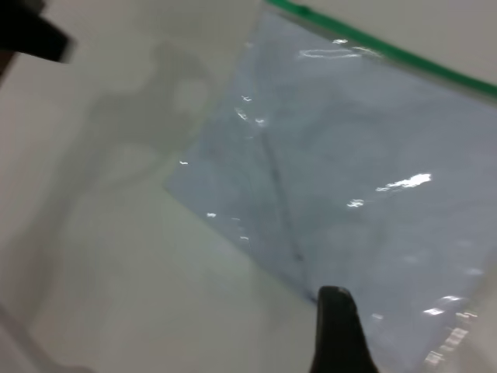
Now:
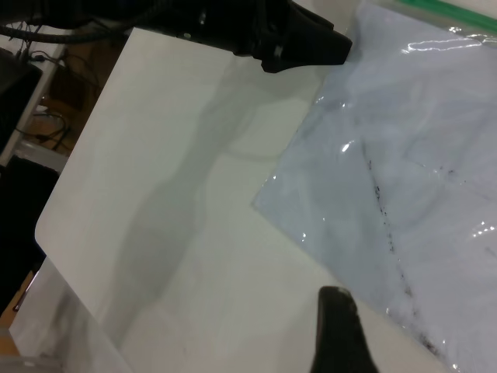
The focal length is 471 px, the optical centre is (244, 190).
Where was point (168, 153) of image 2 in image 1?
[80, 140]
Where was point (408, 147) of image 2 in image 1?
[300, 137]
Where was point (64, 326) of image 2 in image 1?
out of view
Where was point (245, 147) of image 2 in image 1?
[157, 135]
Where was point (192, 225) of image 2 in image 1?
[103, 208]
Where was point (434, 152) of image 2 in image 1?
[320, 142]
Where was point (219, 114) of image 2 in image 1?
[133, 104]
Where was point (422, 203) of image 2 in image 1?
[309, 184]
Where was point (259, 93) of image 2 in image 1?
[172, 87]
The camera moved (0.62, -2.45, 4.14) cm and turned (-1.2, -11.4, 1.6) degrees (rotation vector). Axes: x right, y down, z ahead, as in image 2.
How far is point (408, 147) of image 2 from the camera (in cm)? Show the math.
Same point in image 1: (300, 137)
Lens distortion: small
Corrected for the turn = (300, 137) rotated by (1.2, 11.4, -1.6) degrees = (397, 121)
Shift in y = 121 - 147 = -26 px
Pixels from centre = 121 - 190 = -69 px
Depth = (focal length × move down - pixels from centre × move ahead) / shift = (471 × (-2.45) - (-69) × 4.14) / (-26) = (-1153.95 - (-285.66)) / (-26) = -868.29 / (-26) = 33.4 cm
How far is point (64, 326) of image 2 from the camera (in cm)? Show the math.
Same point in image 1: out of view, so can't triangulate
Estimated depth ≈ 76.4 cm
